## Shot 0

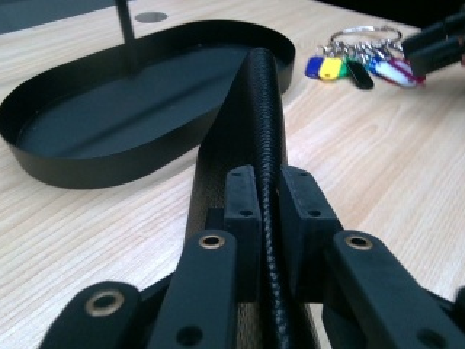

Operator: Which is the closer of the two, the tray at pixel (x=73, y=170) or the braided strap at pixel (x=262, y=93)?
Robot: braided strap
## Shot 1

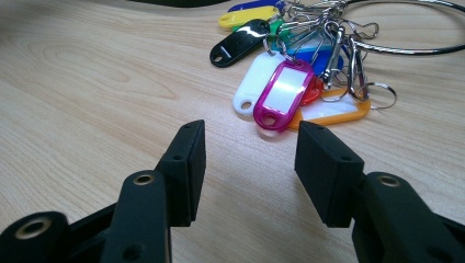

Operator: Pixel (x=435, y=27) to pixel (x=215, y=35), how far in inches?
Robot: 5.8
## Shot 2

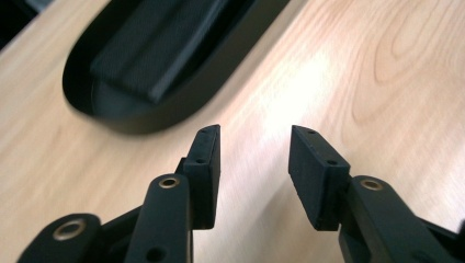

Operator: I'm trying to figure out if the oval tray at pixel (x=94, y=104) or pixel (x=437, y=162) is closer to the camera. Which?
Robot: pixel (x=437, y=162)
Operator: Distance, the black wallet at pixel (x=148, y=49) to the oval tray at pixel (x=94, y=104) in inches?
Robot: 3.0
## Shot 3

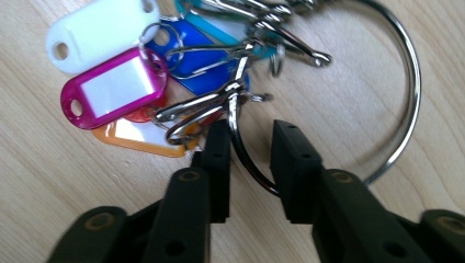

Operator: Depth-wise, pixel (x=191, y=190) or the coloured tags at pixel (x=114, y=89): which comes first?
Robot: pixel (x=191, y=190)
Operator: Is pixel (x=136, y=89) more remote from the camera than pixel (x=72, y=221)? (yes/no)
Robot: no
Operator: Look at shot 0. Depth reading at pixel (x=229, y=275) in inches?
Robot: 2.4
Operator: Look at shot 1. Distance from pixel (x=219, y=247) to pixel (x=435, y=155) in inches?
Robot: 4.2
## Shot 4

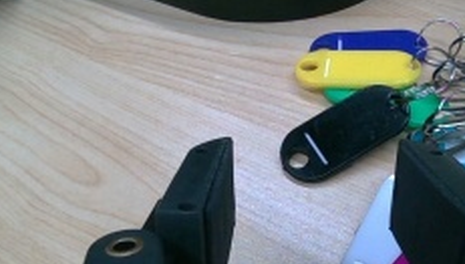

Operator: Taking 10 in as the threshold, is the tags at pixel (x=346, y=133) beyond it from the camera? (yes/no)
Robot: no
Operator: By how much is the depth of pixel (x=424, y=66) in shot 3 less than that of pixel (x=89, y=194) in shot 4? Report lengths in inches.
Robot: 1.9
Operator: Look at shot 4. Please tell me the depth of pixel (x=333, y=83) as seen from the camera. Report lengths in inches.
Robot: 6.4
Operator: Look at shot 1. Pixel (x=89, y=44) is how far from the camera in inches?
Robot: 8.6
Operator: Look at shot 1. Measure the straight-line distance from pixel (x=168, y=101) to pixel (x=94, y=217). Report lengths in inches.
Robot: 4.1
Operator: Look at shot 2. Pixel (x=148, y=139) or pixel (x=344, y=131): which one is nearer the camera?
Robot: pixel (x=344, y=131)
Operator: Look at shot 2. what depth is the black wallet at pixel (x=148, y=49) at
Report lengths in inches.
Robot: 7.7
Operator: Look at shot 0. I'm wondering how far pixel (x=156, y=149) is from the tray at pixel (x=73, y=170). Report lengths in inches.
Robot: 2.3
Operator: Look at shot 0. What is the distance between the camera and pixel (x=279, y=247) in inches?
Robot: 3.7
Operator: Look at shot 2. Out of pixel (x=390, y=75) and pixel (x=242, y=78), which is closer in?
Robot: pixel (x=390, y=75)
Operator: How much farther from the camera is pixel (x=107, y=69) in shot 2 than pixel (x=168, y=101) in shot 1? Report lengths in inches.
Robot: 1.7
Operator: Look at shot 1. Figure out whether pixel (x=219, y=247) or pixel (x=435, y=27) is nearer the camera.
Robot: pixel (x=219, y=247)
